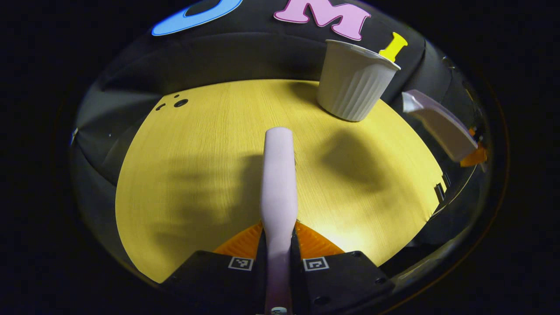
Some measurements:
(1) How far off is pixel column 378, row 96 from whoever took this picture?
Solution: About 280 mm from the camera.
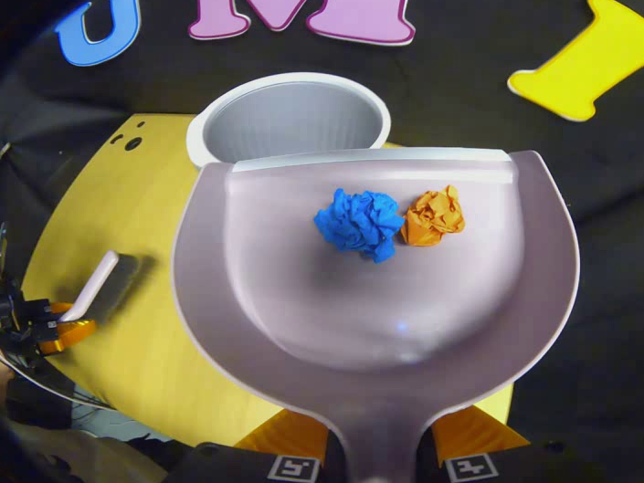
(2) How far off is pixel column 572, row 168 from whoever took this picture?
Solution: About 364 mm from the camera.
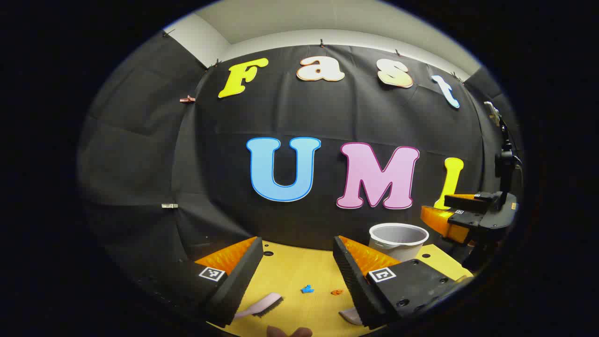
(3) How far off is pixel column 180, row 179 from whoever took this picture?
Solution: About 613 mm from the camera.
